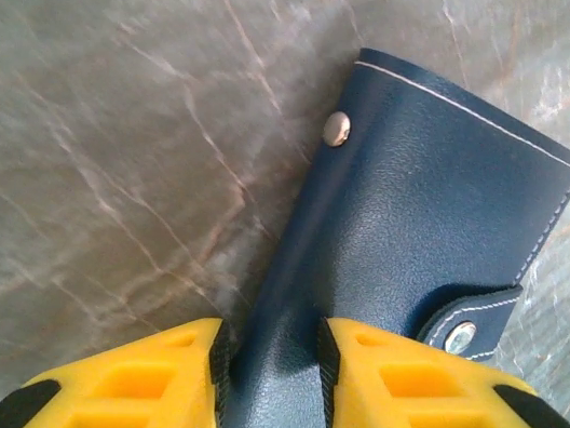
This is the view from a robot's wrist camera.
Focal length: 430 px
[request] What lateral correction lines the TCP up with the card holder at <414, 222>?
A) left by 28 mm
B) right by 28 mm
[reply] B)
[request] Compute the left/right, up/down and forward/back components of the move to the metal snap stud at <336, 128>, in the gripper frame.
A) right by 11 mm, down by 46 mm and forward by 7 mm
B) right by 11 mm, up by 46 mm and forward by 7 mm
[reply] B)
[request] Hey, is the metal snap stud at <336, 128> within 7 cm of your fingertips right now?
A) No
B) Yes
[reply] B)
